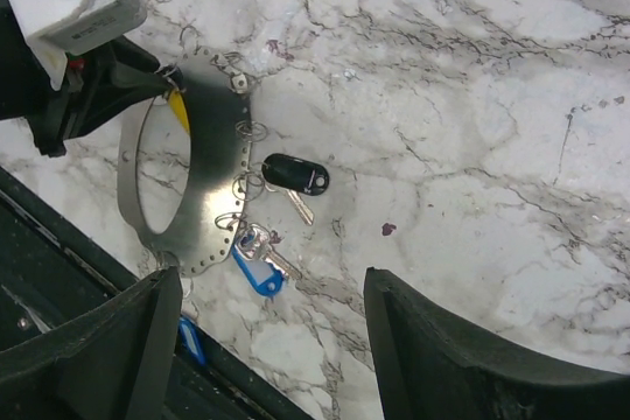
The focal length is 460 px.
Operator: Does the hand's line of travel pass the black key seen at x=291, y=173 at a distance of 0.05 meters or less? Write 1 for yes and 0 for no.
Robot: 0
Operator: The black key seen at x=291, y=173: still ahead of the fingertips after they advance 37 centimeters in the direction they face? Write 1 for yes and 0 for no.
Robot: 0
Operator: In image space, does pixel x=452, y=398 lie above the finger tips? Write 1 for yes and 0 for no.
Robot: 0
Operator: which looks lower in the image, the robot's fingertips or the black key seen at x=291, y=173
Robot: the robot's fingertips
